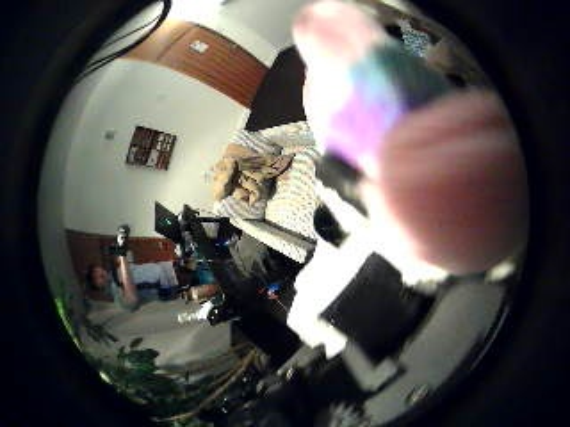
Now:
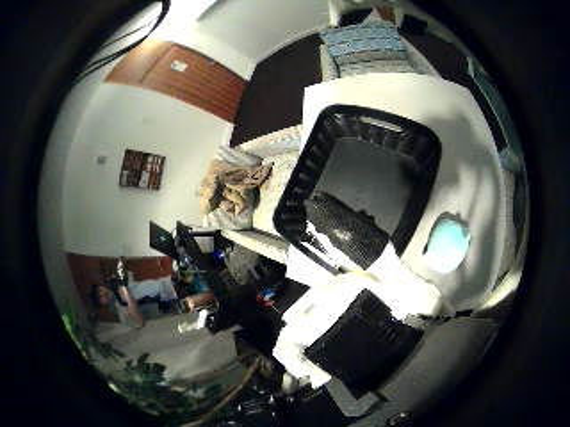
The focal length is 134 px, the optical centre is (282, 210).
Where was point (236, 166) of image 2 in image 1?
[254, 153]
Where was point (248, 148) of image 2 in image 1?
[268, 135]
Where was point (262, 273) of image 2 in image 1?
[269, 266]
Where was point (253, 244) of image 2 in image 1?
[263, 235]
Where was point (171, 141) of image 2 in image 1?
[185, 121]
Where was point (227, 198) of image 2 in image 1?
[242, 185]
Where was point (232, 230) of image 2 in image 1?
[243, 219]
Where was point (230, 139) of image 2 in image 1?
[246, 125]
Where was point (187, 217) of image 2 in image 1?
[197, 202]
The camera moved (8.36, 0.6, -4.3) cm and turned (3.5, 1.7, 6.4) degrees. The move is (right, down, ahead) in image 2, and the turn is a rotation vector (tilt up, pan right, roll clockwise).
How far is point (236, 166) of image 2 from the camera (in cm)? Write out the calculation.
Same point in image 1: (254, 153)
Lens distortion: small
Without the rotation = (254, 153) rotated by (-3.5, -1.7, -6.4) degrees = (245, 166)
Disparity in x = 245 − 236 = 9 px, too small to triangulate
Estimated depth ≈ 95.3 cm
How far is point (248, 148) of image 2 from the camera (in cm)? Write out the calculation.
Same point in image 1: (268, 135)
Lens distortion: too large to triangulate
Estimated depth ≈ 97.8 cm
